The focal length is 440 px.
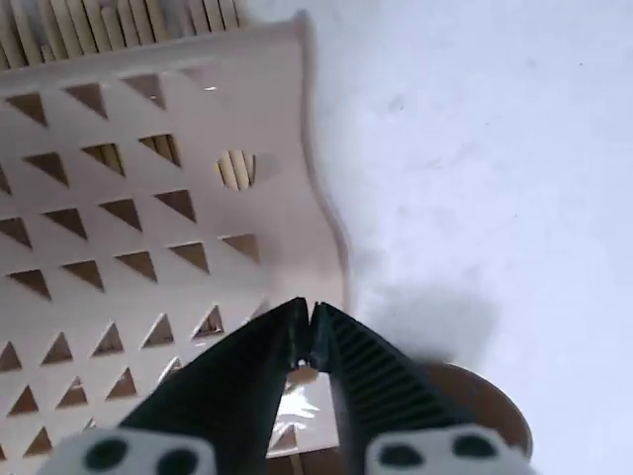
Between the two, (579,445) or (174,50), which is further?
(579,445)

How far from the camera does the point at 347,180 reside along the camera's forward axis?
21.0cm

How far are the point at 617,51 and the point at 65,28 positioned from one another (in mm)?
245

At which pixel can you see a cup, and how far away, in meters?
[475,395], 0.229 meters

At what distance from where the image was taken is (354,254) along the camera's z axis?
22.2 cm

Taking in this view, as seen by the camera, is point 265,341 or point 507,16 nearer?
point 265,341

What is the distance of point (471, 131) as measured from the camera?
8.42 inches

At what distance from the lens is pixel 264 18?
0.600 ft

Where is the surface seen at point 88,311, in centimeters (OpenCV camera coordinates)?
(-9.8, 3.0, 18.5)

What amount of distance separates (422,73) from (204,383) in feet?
0.54

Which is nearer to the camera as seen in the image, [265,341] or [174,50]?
[265,341]

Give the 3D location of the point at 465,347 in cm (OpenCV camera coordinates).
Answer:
(7.8, 6.2, 25.1)

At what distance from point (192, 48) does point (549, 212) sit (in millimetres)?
188

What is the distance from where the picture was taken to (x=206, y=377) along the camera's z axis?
0.10m

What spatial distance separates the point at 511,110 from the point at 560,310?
0.12 meters

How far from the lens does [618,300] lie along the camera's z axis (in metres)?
0.26

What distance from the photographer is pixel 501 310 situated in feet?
0.81

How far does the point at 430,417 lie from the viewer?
0.09 m
